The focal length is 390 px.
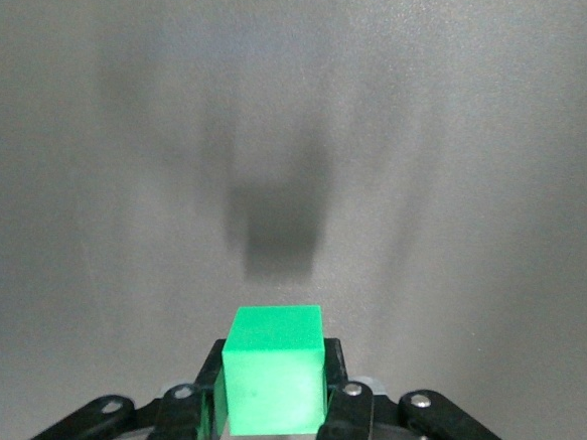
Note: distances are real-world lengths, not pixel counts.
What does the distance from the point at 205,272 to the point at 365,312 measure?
0.301 ft

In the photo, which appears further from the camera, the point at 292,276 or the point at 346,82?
the point at 292,276

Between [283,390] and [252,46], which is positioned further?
[252,46]

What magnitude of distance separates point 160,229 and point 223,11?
0.110 m

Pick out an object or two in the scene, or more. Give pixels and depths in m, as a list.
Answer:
- green cube [275,373]: 0.134 m

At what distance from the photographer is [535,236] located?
19.9 centimetres

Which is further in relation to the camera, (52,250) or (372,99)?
(52,250)

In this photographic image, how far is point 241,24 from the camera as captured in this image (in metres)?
0.179

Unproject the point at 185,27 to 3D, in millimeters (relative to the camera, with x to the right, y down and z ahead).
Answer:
(-49, -88, 181)

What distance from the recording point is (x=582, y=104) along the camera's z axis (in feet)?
0.591

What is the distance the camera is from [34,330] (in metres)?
0.231

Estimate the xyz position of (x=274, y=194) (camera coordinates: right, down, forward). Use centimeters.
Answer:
(-1.0, -1.3, 20.0)

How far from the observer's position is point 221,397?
0.437 feet

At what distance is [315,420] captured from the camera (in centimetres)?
13.6

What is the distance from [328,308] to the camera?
21.7 centimetres

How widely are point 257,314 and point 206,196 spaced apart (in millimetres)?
73

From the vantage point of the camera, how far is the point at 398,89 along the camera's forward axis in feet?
0.600

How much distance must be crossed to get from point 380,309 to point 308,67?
0.132 meters
